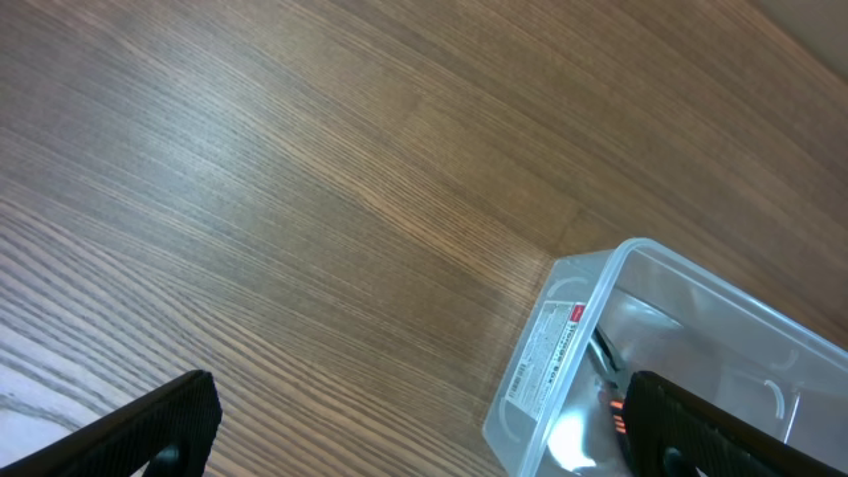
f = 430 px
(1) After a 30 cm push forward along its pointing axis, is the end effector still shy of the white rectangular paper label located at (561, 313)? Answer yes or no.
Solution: No.
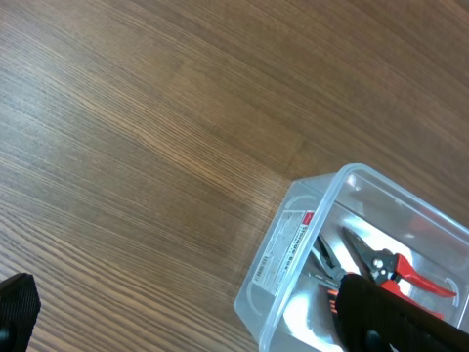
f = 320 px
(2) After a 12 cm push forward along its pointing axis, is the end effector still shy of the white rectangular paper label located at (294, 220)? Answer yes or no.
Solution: Yes.
